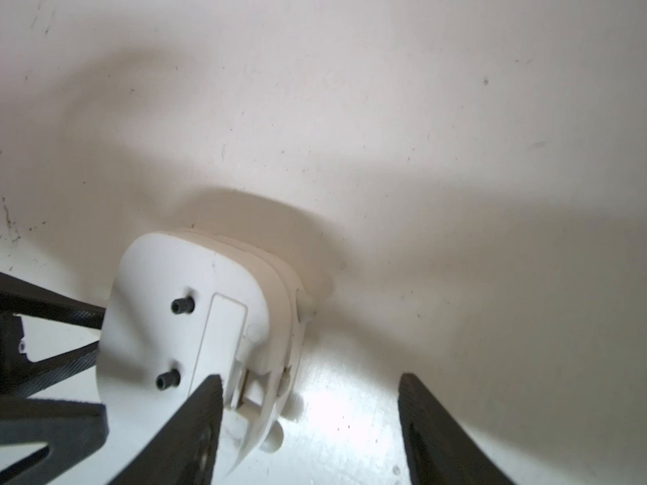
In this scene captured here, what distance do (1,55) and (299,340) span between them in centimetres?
34.5

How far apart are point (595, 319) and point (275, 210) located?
13.4 cm

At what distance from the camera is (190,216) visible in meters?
0.15

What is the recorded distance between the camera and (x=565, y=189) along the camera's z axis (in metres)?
0.11

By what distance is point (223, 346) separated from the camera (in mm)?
114

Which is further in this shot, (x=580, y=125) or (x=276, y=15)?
(x=276, y=15)

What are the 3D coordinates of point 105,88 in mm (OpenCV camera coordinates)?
(-153, -101, 177)

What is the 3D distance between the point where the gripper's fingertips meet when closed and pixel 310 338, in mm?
39

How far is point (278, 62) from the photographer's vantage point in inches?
5.62

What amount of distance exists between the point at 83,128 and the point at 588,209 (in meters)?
0.29

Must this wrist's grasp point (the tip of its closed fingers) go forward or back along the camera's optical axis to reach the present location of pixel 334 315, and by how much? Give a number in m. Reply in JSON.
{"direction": "forward", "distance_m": 0.036}

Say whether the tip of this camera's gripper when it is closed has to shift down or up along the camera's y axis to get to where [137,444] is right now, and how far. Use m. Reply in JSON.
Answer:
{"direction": "down", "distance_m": 0.065}

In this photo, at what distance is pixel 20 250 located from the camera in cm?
19.2

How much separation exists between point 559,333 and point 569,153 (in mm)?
64

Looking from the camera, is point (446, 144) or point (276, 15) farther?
point (276, 15)

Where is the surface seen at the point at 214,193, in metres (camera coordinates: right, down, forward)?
(-0.061, -0.025, 0.147)

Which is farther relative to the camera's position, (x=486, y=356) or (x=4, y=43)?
(x=4, y=43)

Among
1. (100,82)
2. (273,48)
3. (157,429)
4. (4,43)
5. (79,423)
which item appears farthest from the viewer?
(4,43)

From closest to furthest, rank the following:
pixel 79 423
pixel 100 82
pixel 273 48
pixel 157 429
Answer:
pixel 79 423, pixel 157 429, pixel 273 48, pixel 100 82

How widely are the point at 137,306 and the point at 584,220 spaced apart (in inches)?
7.54

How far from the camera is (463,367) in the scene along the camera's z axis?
4.63 inches

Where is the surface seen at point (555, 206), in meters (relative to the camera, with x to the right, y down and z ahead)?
(0.089, -0.013, 0.112)

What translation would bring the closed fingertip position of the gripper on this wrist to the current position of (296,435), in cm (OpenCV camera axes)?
(-0.7, 3.9, 3.9)

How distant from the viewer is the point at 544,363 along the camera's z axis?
0.11 meters

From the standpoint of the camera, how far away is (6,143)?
0.672 feet

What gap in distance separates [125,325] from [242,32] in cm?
15.9

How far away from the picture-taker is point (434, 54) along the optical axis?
12.5 cm
